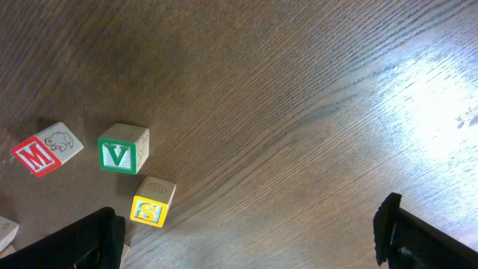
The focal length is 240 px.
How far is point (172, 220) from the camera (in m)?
0.262
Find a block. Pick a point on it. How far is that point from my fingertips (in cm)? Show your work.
Where the fingertips would meet: pixel (236, 223), depth ≈ 9.5 cm
Block: pixel (43, 152), depth ≈ 19.3 cm
Ahead = object depth - fingertip depth = 19.3 - 9.5 = 9.8 cm
Right of the fingertips ≈ -15.5 cm
Down from the fingertips ≈ -2.0 cm
Distance = √(ahead² + right² + down²) = √(9.8² + (-15.5)² + (-2.0)²) = 18.4 cm
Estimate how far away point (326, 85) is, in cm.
19.5
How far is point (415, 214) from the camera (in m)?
0.252
